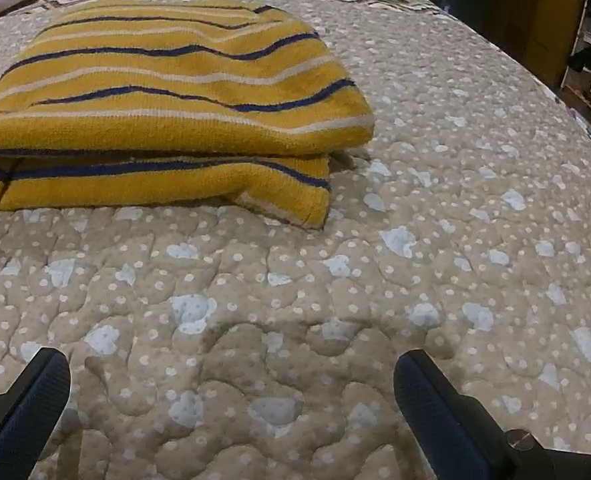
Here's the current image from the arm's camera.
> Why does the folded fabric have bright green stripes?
Its stripes are navy and whitish, not green.
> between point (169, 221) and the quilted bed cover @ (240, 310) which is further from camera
point (169, 221)
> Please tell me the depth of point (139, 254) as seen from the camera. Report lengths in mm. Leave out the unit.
159
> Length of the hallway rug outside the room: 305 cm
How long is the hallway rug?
The hallway rug is 305 cm long.
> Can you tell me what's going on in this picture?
A folded striped cloth item lies on a quilted, patterned cover, with two dark gripper fingers reaching in from the bottom of the view.
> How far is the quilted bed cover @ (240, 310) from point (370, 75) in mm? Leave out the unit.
261
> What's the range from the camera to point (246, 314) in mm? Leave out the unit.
148
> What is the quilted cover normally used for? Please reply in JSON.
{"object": "quilted cover", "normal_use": "covering a bed for warmth and decoration"}
